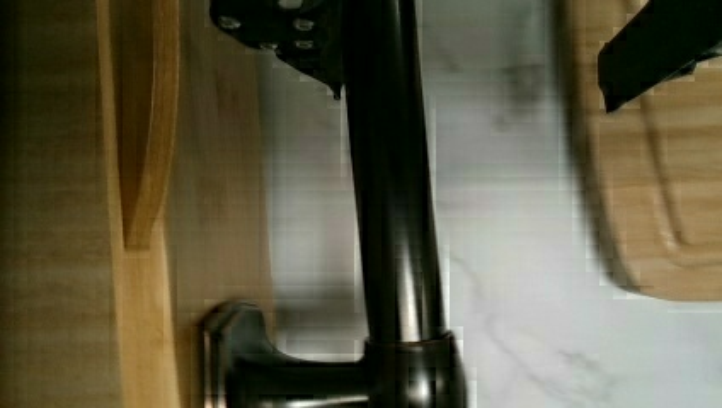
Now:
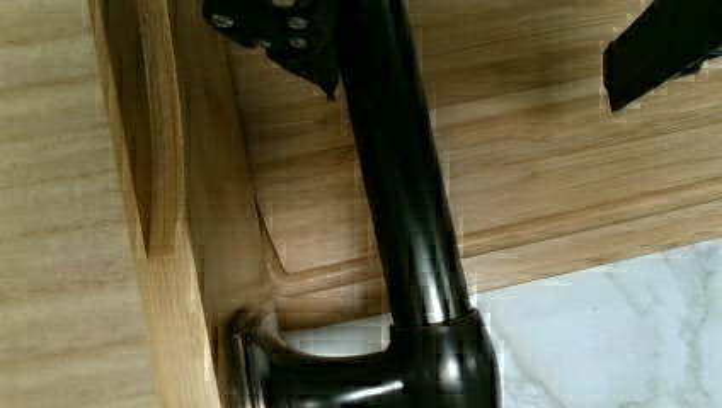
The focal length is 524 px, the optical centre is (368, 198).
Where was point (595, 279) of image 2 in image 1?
out of view
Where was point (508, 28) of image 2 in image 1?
out of view
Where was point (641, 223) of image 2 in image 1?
out of view
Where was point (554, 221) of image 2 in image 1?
out of view
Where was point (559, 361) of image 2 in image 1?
out of view
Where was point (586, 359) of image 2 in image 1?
out of view
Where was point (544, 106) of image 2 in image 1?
out of view
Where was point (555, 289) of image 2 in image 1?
out of view
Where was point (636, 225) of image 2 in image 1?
out of view
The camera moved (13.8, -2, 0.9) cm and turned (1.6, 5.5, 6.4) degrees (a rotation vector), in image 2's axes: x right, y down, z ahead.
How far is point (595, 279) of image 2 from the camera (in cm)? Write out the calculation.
Match in image 1: out of view, so can't triangulate
Depth by eye ~ 23.1 cm
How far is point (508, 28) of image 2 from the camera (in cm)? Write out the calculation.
Match in image 1: out of view, so can't triangulate
Depth by eye ~ 22.6 cm
